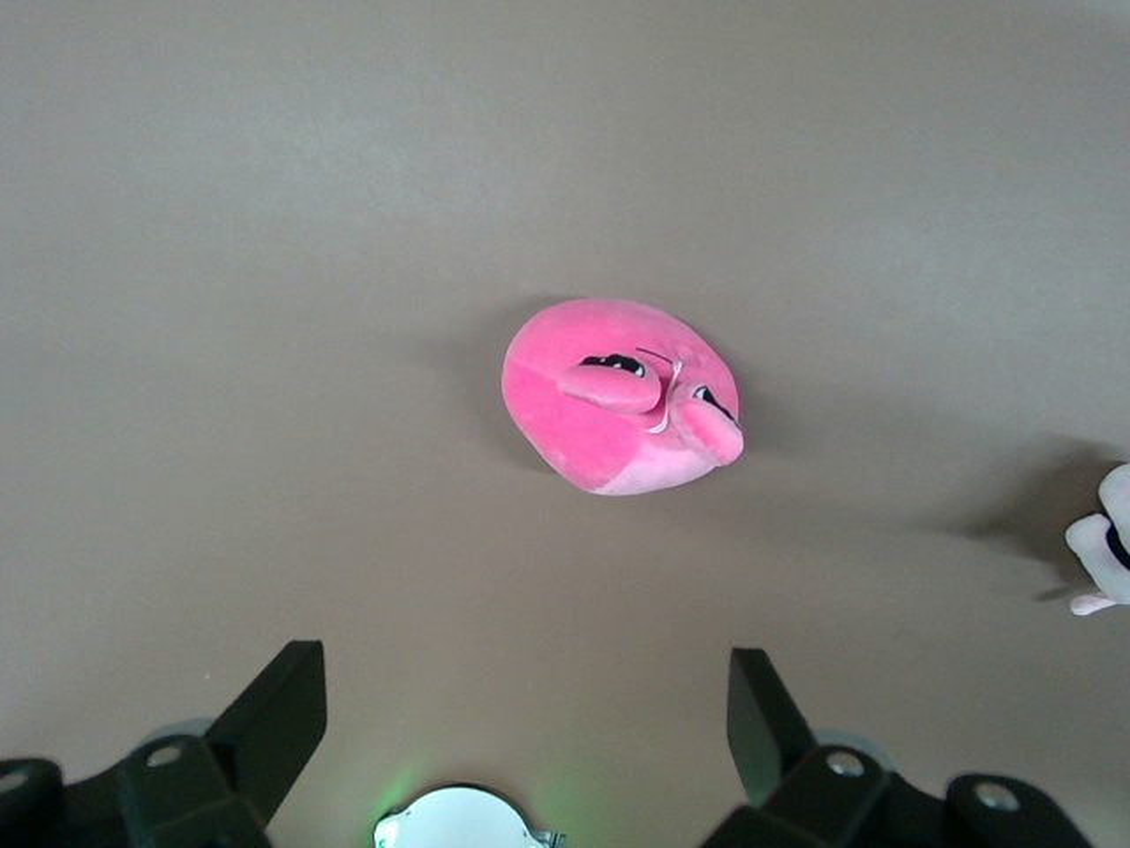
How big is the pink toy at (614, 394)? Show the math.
Physical size ≈ 17.3 cm
Opposite edges: (512, 415), (730, 372)
Apparent size = √((730 - 512)² + (415 - 372)²) = 222 px
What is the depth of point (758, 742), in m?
0.125
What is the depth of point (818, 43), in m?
0.544
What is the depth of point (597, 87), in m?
0.556
